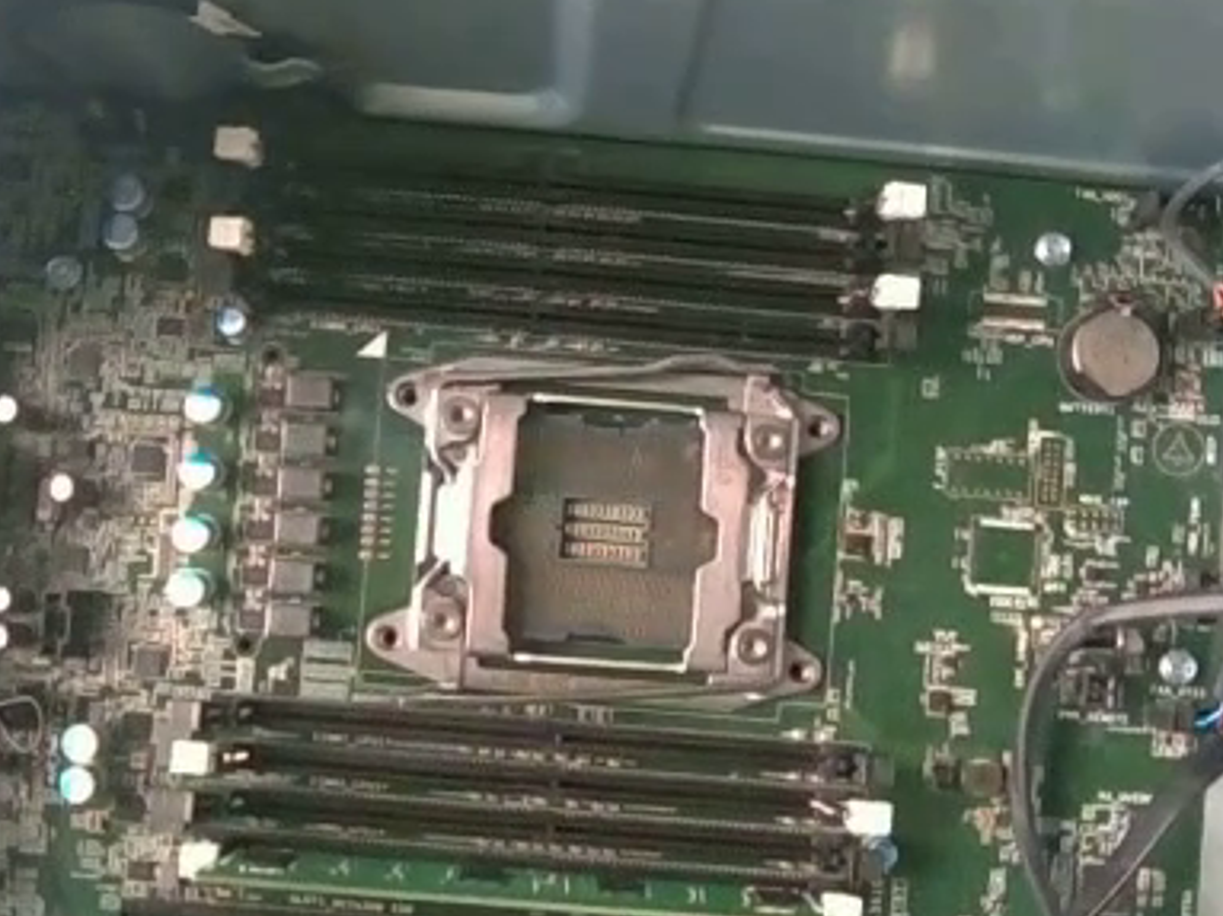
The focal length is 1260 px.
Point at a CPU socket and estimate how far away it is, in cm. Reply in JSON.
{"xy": [608, 509], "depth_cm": 28.7}
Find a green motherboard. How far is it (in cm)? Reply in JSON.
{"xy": [528, 550], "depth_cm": 28.5}
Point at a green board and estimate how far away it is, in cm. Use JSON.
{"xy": [985, 499], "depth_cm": 29.0}
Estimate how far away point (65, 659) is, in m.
0.287
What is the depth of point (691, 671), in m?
0.285
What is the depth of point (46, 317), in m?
0.290
